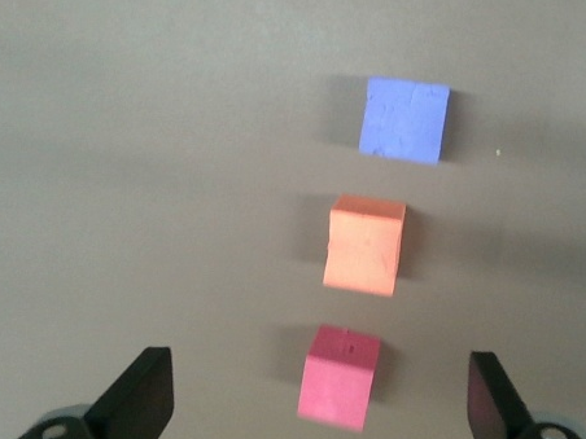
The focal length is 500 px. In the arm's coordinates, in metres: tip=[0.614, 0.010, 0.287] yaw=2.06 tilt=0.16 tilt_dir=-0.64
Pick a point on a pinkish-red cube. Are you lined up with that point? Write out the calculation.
Pinkish-red cube: at (341, 361)
Spot straight below the gripper: (382, 221)
Error right in the image: about -0.038 m
Error up in the image: about -0.129 m
Image right, in the arm's axes = (cos(yaw), sin(yaw)) = (cos(2.06), sin(2.06)) = (-0.470, 0.883)
Image up, in the arm's axes = (-sin(yaw), cos(yaw)) = (-0.883, -0.470)
Move = error right * image right + error up * image up = -0.038 * (-0.470, 0.883) + (-0.129) * (-0.883, -0.470) = (0.132, 0.027) m
New position = tip + move = (0.614, 0.010) + (0.132, 0.027) = (0.746, 0.037) m
Distance to move = sqrt(0.132^2 + 0.027^2) = 0.135 m
Lined up (within 0.02 m)? 0.135 >= 0.02, so no
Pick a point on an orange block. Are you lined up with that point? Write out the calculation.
Orange block: at (364, 225)
Spot straight below the gripper: (382, 221)
Error right in the image: about -0.013 m
Error up in the image: about -0.003 m
Image right, in the arm's axes = (cos(yaw), sin(yaw)) = (cos(2.06), sin(2.06)) = (-0.470, 0.883)
Image up, in the arm's axes = (-sin(yaw), cos(yaw)) = (-0.883, -0.470)
Move = error right * image right + error up * image up = -0.013 * (-0.470, 0.883) + (-0.003) * (-0.883, -0.470) = (0.009, -0.010) m
New position = tip + move = (0.614, 0.010) + (0.009, -0.010) = (0.623, 0.000) m
Distance to move = sqrt(0.009^2 + (-0.010)^2) = 0.013 m
Lined up (within 0.02 m)? 0.013 < 0.02, so yes
